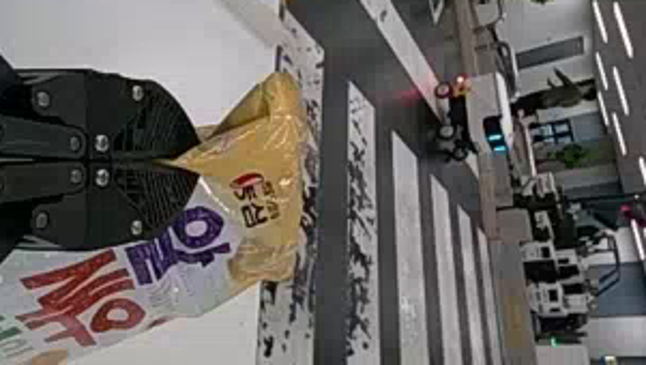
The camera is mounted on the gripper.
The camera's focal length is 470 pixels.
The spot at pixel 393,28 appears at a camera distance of 4109 millimeters.
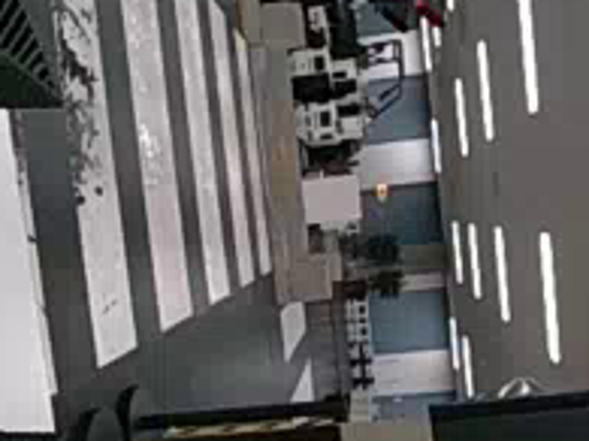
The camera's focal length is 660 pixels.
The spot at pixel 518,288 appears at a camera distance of 7743 millimeters.
